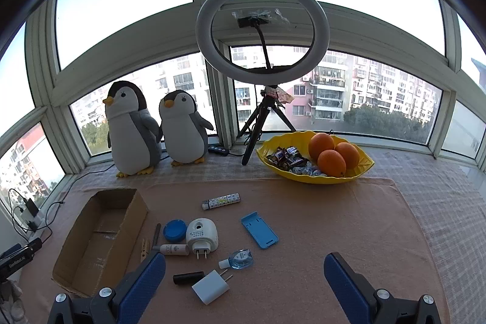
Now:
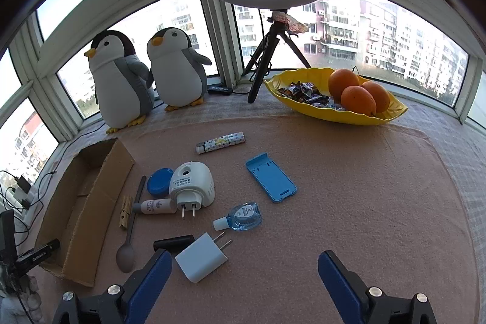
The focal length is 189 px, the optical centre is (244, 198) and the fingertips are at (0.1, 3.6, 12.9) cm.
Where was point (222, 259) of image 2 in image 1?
[226, 288]
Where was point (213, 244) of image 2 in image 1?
[219, 278]
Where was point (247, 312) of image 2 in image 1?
out of view
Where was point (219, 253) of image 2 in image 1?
[224, 284]
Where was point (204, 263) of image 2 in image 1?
[213, 290]
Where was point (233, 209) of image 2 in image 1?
[233, 254]
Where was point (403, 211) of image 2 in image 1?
[363, 250]
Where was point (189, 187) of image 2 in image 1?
[202, 238]
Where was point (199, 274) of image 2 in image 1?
[210, 298]
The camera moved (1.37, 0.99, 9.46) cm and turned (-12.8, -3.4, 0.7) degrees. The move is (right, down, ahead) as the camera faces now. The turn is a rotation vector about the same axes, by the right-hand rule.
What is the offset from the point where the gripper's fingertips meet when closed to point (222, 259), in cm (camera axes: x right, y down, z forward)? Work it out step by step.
In image 1: (226, 288)
Lens distortion: too large to triangulate
Depth by eye ≈ 18.6 cm
Right of the camera ≈ -2.3 cm
Down from the camera ≈ 6.3 cm
From the fingertips = (right, down, depth) − fingertips = (-2.3, 6.3, 18.6) − (0.1, 3.6, 12.9) = (-2.4, 2.7, 5.7) cm
Is that point where the fingertips would close? no
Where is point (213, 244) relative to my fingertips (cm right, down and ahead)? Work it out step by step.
In image 1: (219, 278)
Lens distortion: small
Corrected for the turn = (219, 278) rotated by (12.8, 3.4, -0.7) degrees = (232, 232)
Shift in x = 232 − 213 = 19 px
Pixels from centre = 232 − 244 = -12 px
Depth = (focal length × move right − pixels from centre × move ahead) ÷ shift = (189 × 1.37 − (-12) × 9.46) ÷ 19 = (258.93 − (-113.52)) ÷ 19 = 372.45 ÷ 19 = 19.6 cm
Right of the camera ≈ -3.4 cm
Down from the camera ≈ 5.0 cm
From the fingertips = (right, down, depth) − fingertips = (-3.4, 5.0, 19.6) − (0.1, 3.6, 12.9) = (-3.5, 1.4, 6.7) cm
Is that point where the fingertips would close? no
